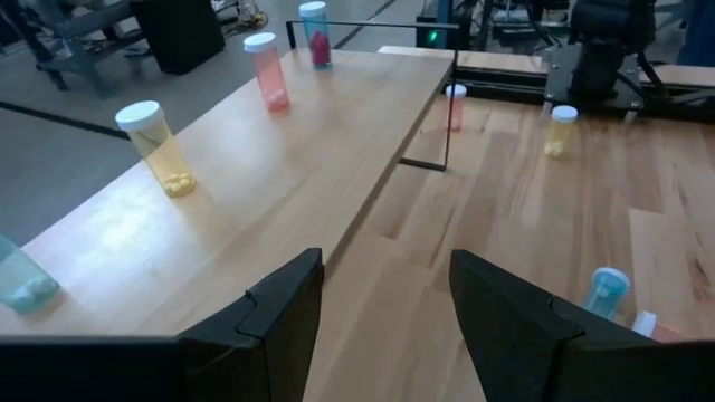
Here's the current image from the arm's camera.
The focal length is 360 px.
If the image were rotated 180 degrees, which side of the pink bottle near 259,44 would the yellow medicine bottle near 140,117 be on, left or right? right
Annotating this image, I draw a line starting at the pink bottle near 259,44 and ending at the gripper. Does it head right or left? right
